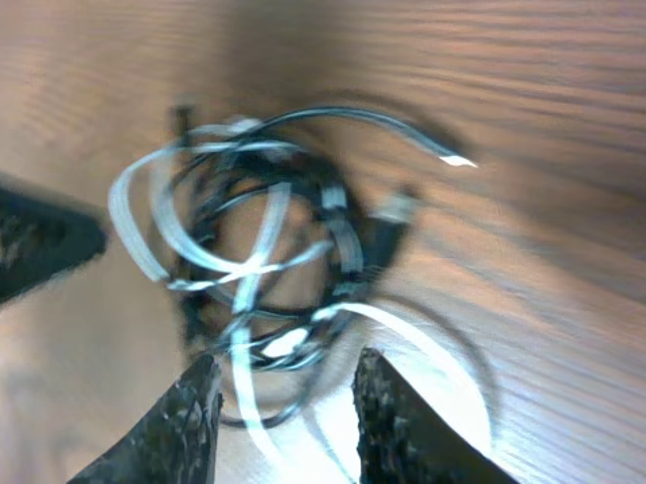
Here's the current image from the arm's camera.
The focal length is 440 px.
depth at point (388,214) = 20.6 centimetres
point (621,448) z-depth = 15.6 centimetres
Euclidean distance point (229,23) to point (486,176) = 19.0 centimetres
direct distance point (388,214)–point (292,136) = 7.2 centimetres
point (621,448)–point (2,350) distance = 45.4 centimetres
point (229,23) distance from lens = 27.2 centimetres
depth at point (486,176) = 18.7 centimetres
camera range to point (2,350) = 37.4 centimetres
